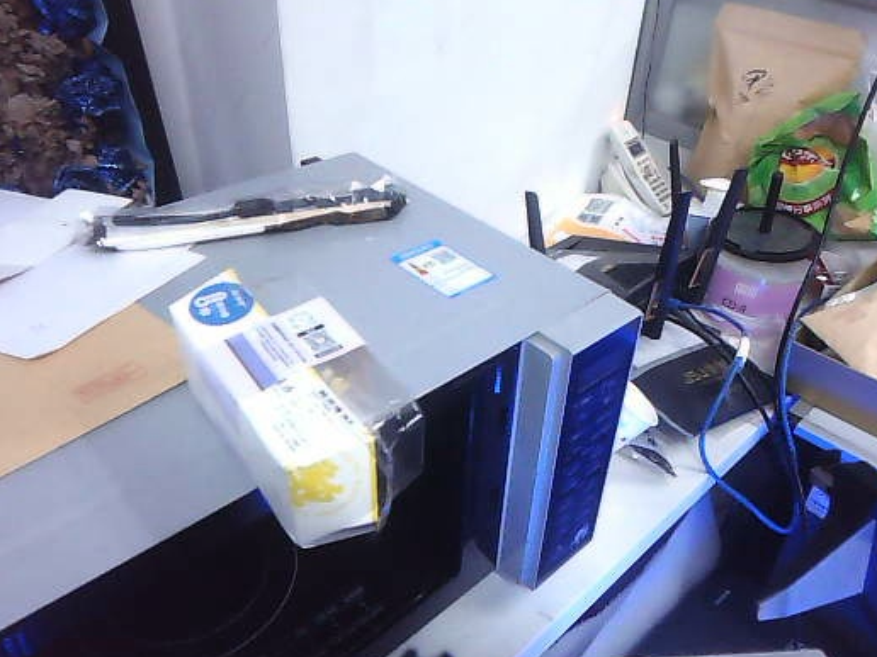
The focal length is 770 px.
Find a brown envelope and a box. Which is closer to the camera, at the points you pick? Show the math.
Brown envelope: at (14, 408), depth ≈ 39.4 cm
Box: at (327, 433), depth ≈ 31.8 cm
Depths: 31.8 < 39.4
Closer to the camera: box
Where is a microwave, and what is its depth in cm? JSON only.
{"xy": [512, 360], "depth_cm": 48.7}
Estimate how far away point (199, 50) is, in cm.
79.6
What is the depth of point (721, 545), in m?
0.984
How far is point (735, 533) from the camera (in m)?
0.967
